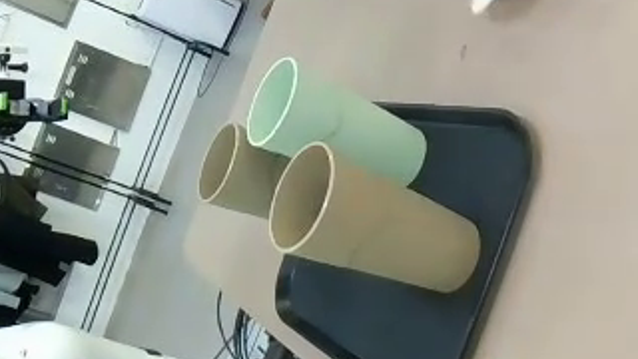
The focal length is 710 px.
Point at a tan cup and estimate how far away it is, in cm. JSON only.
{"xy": [343, 216], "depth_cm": 49.9}
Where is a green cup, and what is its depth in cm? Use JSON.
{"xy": [304, 110], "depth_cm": 61.2}
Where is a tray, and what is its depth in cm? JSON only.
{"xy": [405, 336], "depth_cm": 61.4}
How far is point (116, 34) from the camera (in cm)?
445.9
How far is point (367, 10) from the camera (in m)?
0.90
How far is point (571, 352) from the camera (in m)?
0.45
